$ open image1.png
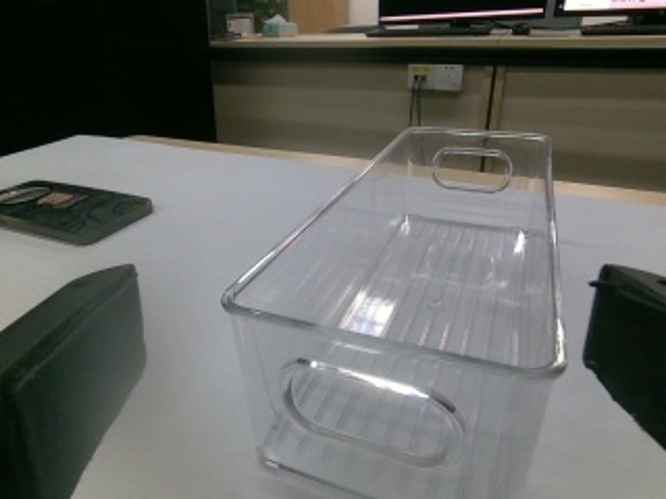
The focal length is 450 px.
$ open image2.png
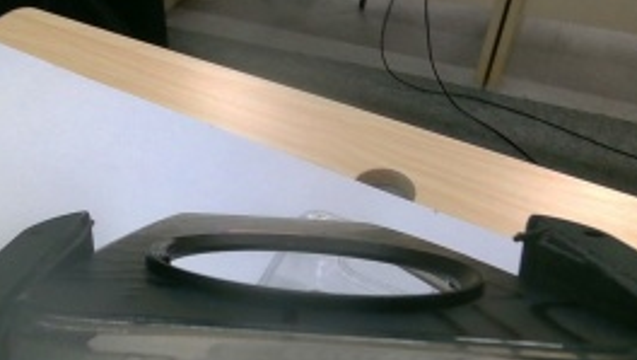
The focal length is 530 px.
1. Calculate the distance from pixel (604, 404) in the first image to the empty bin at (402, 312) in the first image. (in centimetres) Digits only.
10.5
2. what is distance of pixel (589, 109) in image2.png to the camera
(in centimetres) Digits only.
153.8
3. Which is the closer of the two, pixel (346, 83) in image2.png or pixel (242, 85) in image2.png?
pixel (242, 85) in image2.png
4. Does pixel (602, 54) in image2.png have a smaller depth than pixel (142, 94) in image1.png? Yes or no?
no
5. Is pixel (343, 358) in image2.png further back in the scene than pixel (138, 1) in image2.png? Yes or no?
no
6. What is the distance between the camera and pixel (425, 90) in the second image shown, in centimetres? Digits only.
161.7
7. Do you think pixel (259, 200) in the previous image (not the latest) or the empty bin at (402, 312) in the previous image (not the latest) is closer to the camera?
empty bin at (402, 312) in the previous image (not the latest)
